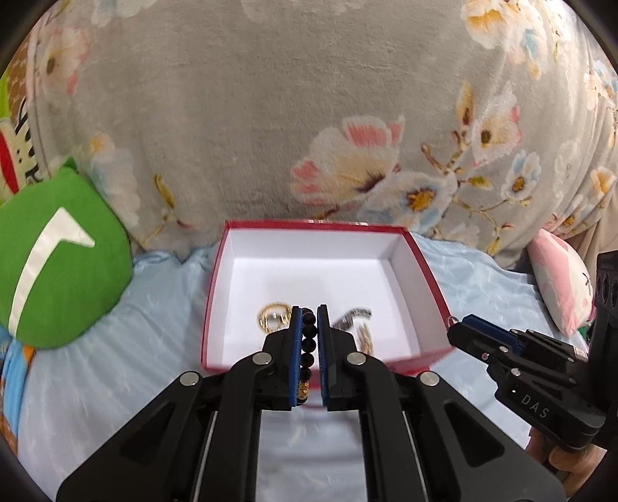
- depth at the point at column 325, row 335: 0.090 m
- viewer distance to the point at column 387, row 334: 0.358 m
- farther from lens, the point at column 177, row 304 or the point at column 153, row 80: the point at column 177, row 304
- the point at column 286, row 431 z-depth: 0.229 m
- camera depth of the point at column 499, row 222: 0.491 m
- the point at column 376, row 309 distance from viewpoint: 0.390 m
